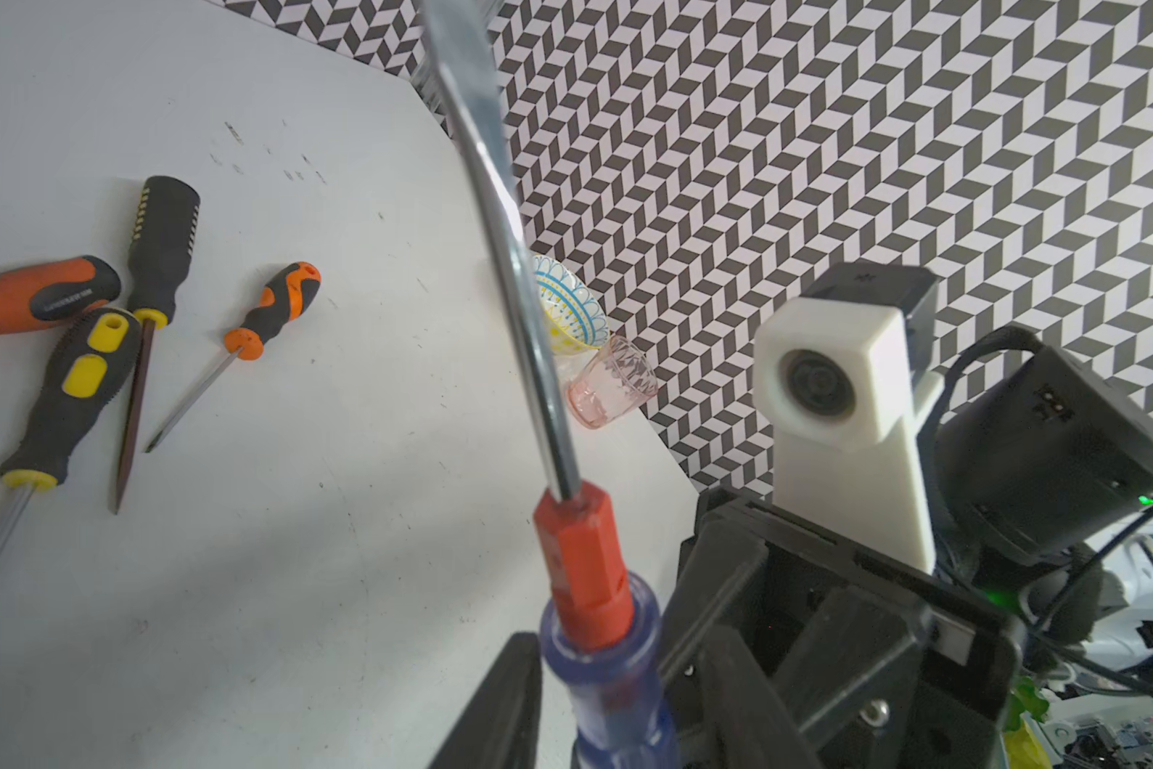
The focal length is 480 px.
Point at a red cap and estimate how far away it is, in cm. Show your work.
Position in the image: (575, 525)
Edge pixels: (569, 500), (606, 647)
Size in the image = √((606 − 569)² + (647 − 500)²) = 152 px
True size ≈ 2.4 cm
Depth = focal length × true size / size in the image = 480 × 2.4 / 152 = 7.6 cm
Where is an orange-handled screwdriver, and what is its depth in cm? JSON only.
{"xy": [28, 298], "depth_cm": 21.7}
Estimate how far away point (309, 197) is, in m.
0.412
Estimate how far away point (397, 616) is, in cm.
27.5
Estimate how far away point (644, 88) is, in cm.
62.9
